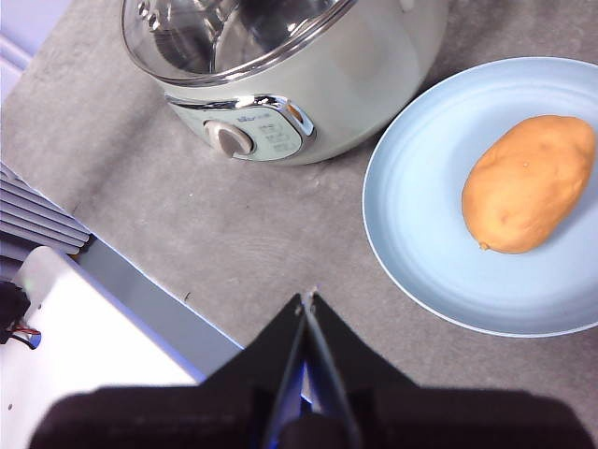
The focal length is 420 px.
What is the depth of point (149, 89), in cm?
53.2
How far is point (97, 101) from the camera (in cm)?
57.2
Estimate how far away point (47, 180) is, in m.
0.559
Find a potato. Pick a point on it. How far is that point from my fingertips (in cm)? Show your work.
Where the fingertips would meet: pixel (306, 304), depth: about 13.4 cm
Potato: pixel (528, 183), depth: about 24.4 cm
Ahead = object depth - fingertip depth = 24.4 - 13.4 = 11.0 cm
Right of the fingertips: about 12.8 cm
Down from the fingertips: about -4.9 cm
Straight-line distance = sqrt(ahead^2 + right^2 + down^2) = sqrt(11.0^2 + 12.8^2 + (-4.9)^2) = 17.6 cm
